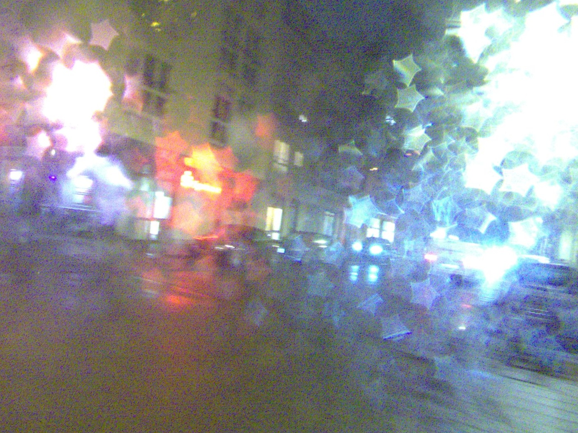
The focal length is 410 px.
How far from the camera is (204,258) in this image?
43.1 feet

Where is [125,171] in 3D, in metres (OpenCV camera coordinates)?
(-5.91, -1.58, 14.38)

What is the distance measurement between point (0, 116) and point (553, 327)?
14832 mm

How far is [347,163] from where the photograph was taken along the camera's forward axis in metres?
30.9

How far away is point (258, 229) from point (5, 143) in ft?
39.6

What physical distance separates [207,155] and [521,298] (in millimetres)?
10407

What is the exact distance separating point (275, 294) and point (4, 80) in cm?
1077

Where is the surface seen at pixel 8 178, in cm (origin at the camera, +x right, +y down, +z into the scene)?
(-1121, -149, 1551)

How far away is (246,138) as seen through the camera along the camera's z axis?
17.2 m

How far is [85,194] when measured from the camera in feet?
45.6

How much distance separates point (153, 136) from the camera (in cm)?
1227

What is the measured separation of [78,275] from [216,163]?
304 inches

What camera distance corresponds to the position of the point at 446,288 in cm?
1804

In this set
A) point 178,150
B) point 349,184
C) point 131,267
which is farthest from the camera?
point 349,184

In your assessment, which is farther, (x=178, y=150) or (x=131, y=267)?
(x=178, y=150)

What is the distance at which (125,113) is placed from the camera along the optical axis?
11250 mm

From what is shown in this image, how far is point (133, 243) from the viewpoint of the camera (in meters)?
14.6

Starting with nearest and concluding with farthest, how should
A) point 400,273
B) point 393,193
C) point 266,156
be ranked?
point 266,156, point 400,273, point 393,193

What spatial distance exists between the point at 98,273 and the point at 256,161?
9.93m

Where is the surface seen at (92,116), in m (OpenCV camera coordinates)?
(-5.13, -2.52, 10.33)

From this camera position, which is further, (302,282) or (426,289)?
(426,289)

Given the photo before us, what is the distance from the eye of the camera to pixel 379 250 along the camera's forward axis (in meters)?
28.2
